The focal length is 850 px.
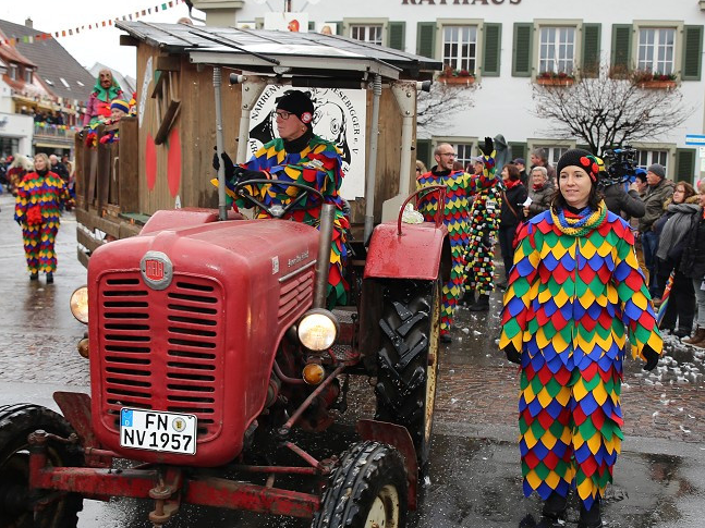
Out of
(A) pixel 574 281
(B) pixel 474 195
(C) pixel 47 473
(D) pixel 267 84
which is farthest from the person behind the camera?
(B) pixel 474 195

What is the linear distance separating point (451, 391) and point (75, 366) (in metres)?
3.11

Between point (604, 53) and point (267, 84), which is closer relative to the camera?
point (267, 84)

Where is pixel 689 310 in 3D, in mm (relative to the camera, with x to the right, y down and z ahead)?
(3568, 496, 9004)

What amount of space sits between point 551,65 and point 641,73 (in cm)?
232

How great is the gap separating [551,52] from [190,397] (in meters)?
21.3

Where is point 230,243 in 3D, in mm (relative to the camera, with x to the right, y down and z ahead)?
(-462, -79, 3228)

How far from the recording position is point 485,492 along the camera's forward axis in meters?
4.57

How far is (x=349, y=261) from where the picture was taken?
15.7 feet

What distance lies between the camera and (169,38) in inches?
247

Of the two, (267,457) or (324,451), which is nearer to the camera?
(267,457)

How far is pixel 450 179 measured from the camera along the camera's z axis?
944 centimetres

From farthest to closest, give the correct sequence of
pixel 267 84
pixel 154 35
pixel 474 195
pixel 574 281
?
1. pixel 474 195
2. pixel 154 35
3. pixel 267 84
4. pixel 574 281

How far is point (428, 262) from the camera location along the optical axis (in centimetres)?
449

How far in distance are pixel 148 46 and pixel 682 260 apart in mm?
5643

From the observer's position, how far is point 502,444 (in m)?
5.38

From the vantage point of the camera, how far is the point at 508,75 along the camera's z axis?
74.9ft

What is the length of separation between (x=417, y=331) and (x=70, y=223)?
790 inches

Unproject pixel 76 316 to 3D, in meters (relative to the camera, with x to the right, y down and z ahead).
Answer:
(-1.10, 0.21, 3.42)

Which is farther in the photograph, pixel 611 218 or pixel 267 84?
pixel 267 84

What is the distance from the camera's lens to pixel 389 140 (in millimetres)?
6969

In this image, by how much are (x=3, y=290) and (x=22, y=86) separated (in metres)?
44.9

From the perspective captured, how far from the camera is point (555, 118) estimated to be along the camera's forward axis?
72.8 ft
